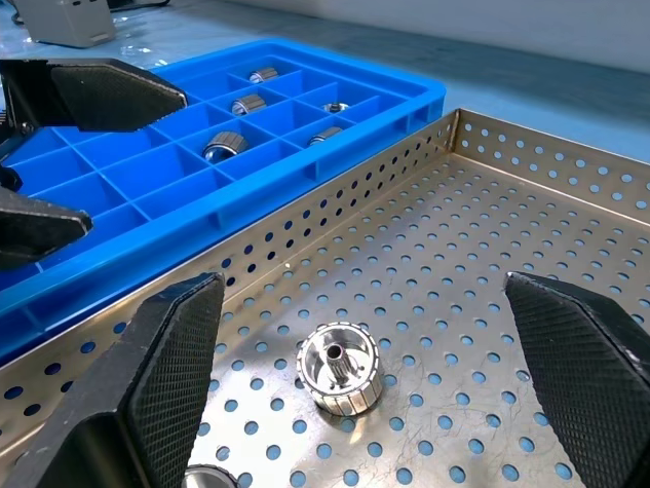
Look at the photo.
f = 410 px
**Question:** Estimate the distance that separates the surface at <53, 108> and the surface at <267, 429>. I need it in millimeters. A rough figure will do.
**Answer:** 158 millimetres

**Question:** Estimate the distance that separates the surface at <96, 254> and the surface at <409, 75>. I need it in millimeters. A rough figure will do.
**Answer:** 285 millimetres

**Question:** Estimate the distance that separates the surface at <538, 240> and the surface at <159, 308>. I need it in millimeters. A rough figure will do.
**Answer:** 261 millimetres

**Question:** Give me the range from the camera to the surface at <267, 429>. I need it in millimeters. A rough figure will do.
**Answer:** 178 millimetres

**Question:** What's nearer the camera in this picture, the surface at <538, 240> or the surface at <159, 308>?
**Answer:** The surface at <159, 308>

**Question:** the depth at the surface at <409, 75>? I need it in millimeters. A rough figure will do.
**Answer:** 346 millimetres

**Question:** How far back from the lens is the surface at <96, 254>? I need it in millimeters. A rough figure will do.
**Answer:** 173 millimetres

